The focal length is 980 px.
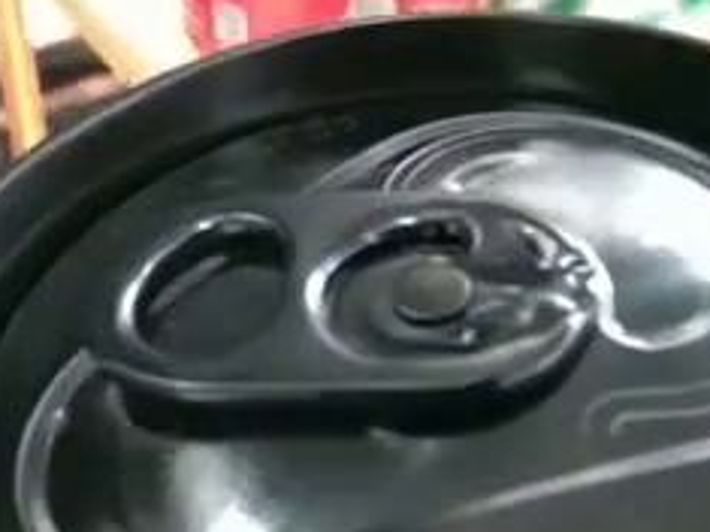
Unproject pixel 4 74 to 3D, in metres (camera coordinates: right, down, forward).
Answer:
(-0.144, -0.078, 0.413)

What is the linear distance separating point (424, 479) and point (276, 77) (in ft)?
0.16

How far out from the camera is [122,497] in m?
0.07

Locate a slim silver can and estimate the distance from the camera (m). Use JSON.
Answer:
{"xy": [457, 427], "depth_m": 0.073}

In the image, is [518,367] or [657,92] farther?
[657,92]

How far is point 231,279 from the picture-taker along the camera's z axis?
0.09 meters

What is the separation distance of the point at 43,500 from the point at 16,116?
37.8 centimetres

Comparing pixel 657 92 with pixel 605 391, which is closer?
pixel 605 391

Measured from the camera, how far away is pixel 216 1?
0.28 meters

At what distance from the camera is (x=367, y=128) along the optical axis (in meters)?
0.10

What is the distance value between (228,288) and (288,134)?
2.4 cm

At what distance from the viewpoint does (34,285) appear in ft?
0.30

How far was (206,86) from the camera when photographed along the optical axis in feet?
0.33

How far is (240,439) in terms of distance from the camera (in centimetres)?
7.5

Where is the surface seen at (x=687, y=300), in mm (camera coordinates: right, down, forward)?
(27, 3, 81)

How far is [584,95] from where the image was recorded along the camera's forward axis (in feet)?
0.34
